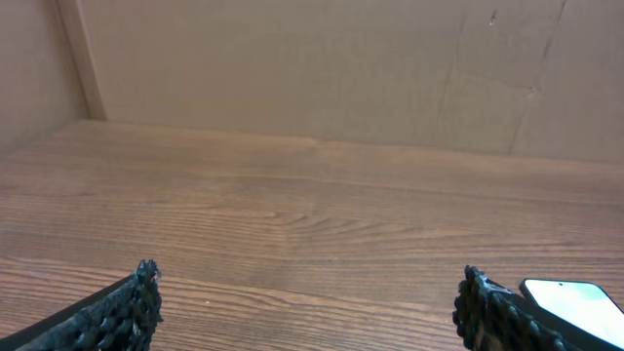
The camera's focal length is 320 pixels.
### Gripper needs to go left or right to reach the phone? Tell me briefly.
With respect to the fingers, the phone is located on the right.

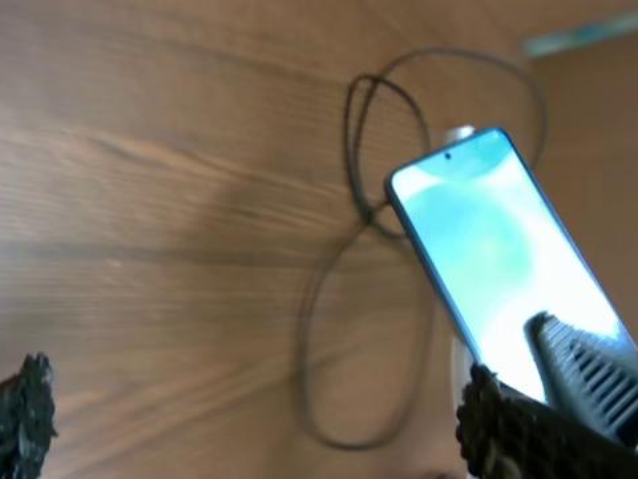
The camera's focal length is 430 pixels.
### Gripper needs to go left or right to reach the phone? Tell me briefly.
With respect to the fingers, the phone is located on the right.

